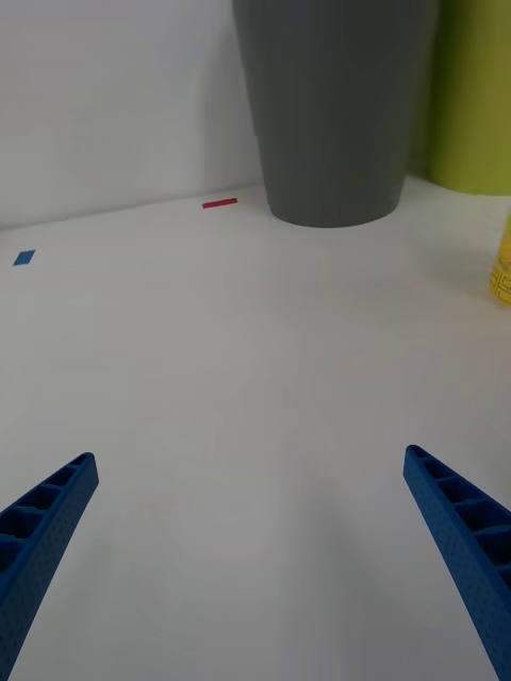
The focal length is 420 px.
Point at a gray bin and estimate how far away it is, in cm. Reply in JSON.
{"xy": [334, 108], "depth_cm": 37.0}
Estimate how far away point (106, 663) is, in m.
0.160
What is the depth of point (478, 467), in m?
0.207
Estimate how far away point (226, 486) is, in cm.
21.6
